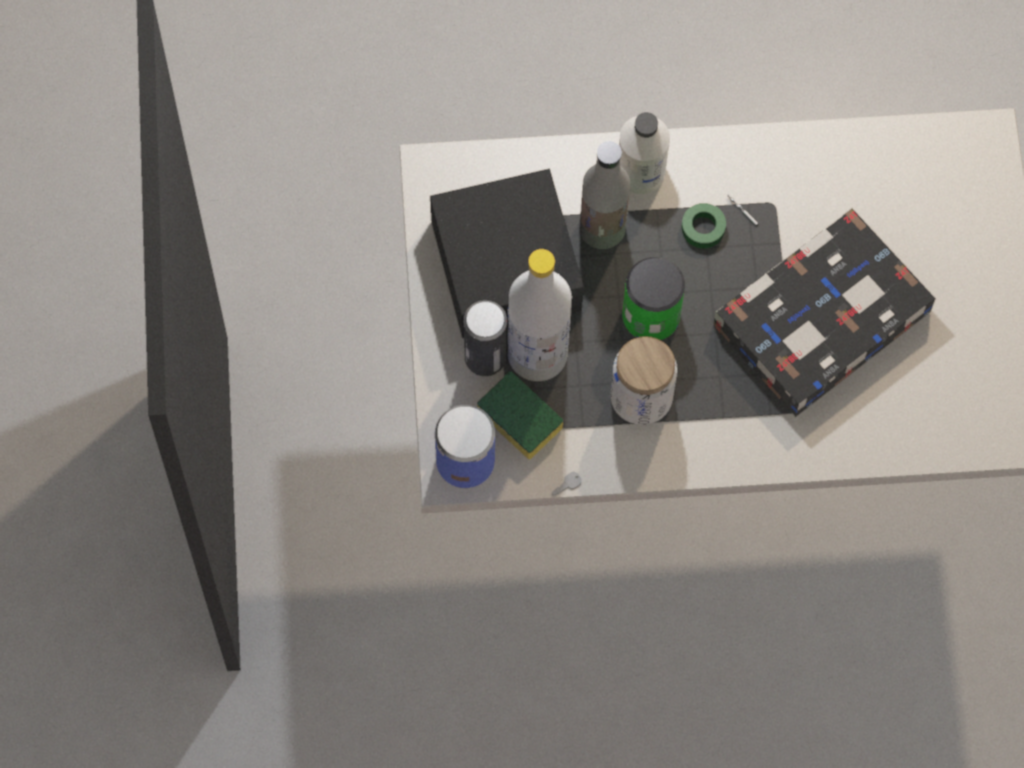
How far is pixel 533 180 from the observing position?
3836 mm

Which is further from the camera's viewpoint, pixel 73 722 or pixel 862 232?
pixel 73 722

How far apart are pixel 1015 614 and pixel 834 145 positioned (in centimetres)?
86.6

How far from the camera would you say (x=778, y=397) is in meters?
3.818

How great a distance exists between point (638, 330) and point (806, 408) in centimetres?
23.4

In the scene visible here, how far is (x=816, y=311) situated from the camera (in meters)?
3.813

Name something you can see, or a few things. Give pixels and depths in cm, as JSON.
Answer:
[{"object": "can", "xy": [653, 298], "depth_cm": 374.9}]

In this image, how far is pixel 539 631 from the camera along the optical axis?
4410mm

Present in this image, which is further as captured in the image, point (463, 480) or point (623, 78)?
point (623, 78)

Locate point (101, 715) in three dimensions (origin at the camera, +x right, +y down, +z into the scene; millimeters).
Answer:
(-594, 480, 4361)

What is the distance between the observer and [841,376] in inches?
149.80

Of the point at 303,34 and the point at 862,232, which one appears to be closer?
the point at 862,232

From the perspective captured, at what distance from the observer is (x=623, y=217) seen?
382.6 cm

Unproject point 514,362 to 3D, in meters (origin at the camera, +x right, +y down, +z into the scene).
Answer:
(0.003, -0.027, 3.806)

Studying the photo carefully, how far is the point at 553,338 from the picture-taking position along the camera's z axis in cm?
369.9

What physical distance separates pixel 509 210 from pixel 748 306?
32.6cm

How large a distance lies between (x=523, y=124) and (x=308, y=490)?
0.682 m

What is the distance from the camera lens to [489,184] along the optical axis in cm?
383.4
